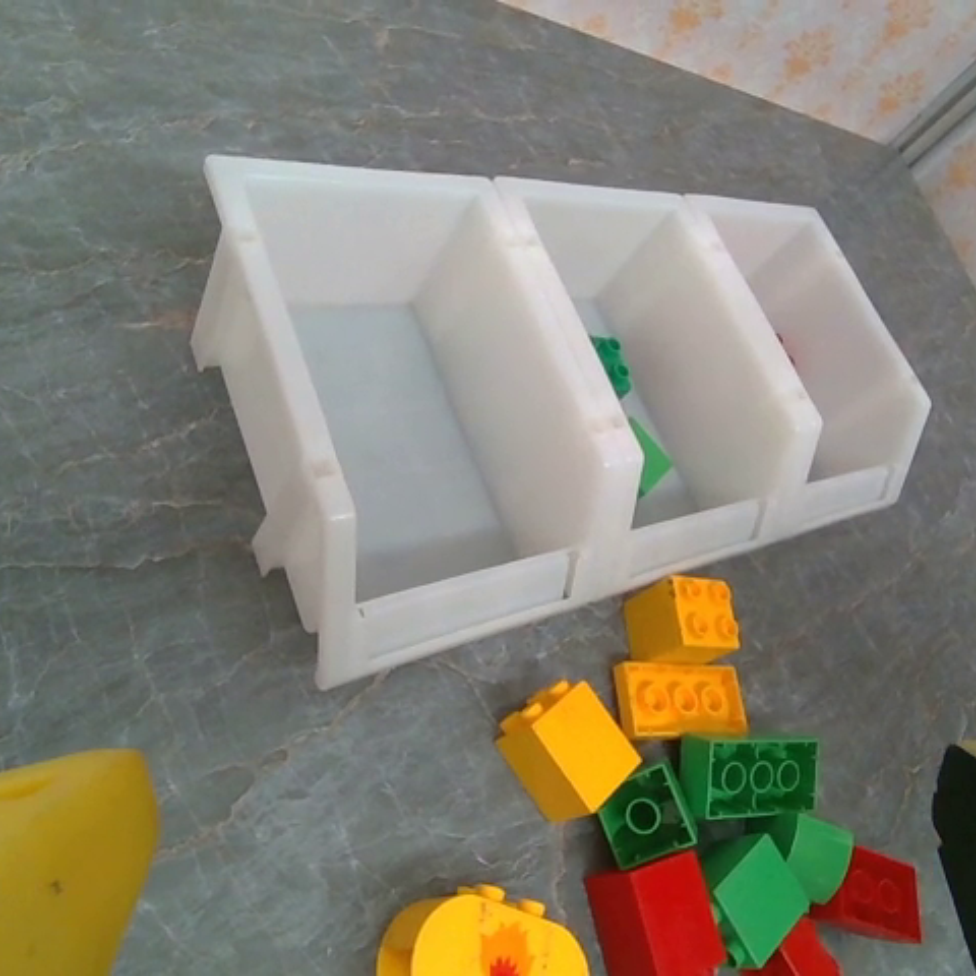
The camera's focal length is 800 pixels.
If I tell someone standing where the camera is to look right of the green lego at pixel (757, 895) to find the small orange-yellow rectangular plastic brick at pixel (564, 743), is that correct advice? no
Suppose the image were accidentally flipped top-to-bottom. On which side of centre would the green brick at pixel (645, 818) then be, left or right? right
If you slide a card upward over the picture from the bottom, which of the green lego at pixel (757, 895) or the small orange-yellow rectangular plastic brick at pixel (564, 743) disappears sooner? the green lego
In a frame centered on the green lego at pixel (757, 895) with image x pointing right, is the x coordinate of the small orange-yellow rectangular plastic brick at pixel (564, 743) negative or positive? negative
